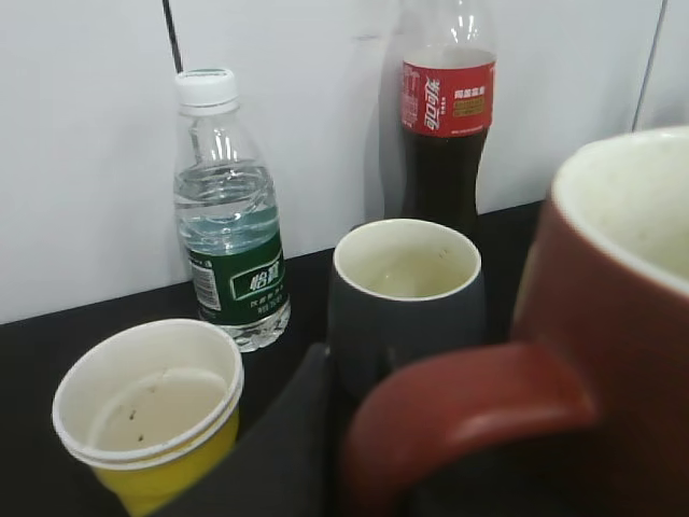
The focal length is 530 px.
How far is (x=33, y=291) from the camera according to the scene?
37.0cm

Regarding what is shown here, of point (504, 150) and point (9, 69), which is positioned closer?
point (9, 69)

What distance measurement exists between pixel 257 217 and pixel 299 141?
106 mm

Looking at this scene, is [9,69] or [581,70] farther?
[581,70]

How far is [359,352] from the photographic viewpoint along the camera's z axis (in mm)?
269

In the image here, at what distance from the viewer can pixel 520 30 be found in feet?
1.33

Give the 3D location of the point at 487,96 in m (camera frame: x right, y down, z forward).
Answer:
(0.091, -0.092, 0.340)

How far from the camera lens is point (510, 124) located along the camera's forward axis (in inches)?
17.45

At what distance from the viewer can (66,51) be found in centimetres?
31.2

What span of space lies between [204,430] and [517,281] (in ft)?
0.86

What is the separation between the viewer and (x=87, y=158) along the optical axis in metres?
0.34

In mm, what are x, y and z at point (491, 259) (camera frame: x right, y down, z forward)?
(114, 14, 410)

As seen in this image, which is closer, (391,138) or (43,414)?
(43,414)

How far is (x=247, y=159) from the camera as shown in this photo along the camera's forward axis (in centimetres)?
29.3

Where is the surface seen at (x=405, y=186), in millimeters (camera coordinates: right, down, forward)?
(46, -41, 399)

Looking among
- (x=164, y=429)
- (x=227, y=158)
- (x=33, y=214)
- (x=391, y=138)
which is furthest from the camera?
(x=391, y=138)

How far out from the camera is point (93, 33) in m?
0.31

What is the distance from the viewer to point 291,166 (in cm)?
39.3

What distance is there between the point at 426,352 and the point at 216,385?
10.0cm

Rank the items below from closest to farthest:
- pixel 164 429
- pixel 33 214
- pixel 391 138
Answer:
pixel 164 429
pixel 33 214
pixel 391 138

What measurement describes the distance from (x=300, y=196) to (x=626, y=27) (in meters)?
0.30

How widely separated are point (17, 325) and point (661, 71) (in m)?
0.56

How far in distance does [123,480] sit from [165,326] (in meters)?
0.07
